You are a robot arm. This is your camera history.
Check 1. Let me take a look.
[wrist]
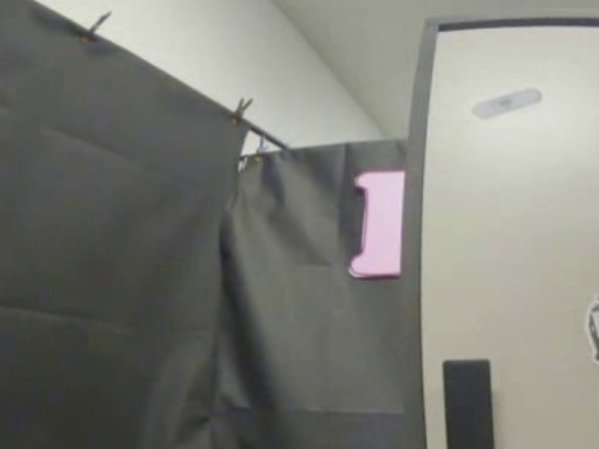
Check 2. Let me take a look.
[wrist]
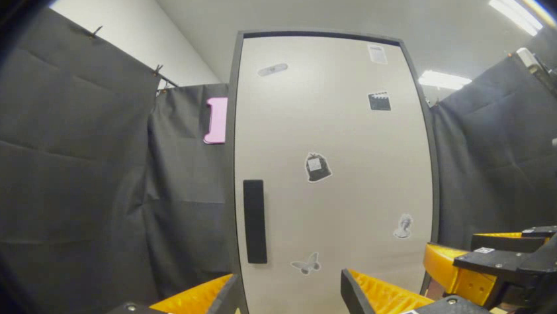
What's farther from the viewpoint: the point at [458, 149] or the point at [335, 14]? point at [335, 14]
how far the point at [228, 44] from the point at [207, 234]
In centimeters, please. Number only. 250
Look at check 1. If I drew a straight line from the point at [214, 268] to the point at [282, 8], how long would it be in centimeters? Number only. 190
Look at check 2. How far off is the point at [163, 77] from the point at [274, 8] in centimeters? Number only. 142
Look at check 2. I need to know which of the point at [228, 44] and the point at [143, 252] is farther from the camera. point at [228, 44]
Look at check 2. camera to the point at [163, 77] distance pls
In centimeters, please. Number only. 130
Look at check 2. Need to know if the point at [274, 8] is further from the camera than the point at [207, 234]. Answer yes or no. yes
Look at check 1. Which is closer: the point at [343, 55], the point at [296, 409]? point at [296, 409]
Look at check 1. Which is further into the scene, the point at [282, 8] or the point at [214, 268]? point at [282, 8]
